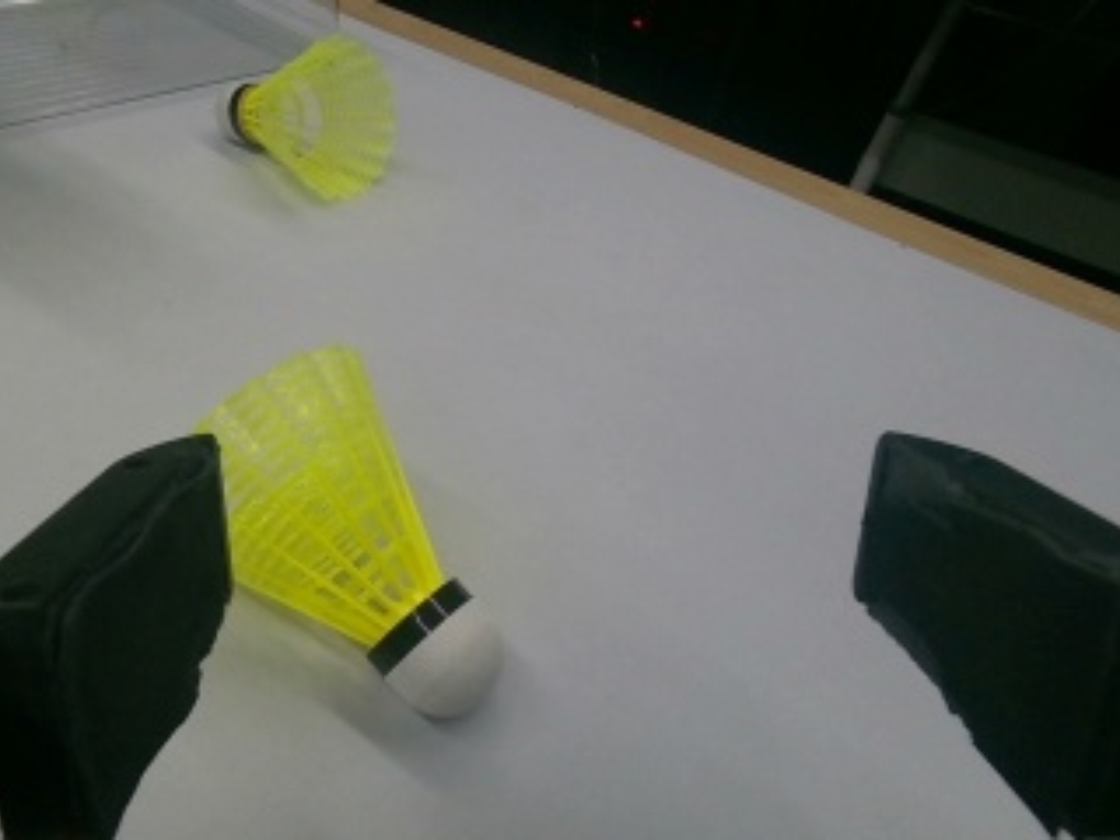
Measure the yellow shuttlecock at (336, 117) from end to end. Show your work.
True size ≈ 6.1 cm
Opposite edges: (269, 155), (388, 89)
Apparent size = √((388 - 269)² + (155 - 89)²) = 136 px
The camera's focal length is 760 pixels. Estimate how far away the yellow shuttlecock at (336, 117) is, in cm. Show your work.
Distance from the camera = focal length · true size / apparent size = 760 · 6.1 / 136 = 34.1 cm
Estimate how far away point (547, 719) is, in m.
0.17
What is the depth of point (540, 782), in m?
0.16
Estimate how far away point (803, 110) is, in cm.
151.2
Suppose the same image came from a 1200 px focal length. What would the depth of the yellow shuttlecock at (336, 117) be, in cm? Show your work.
Distance from the camera = focal length · true size / apparent size = 1200 · 6.1 / 136 = 53.8 cm
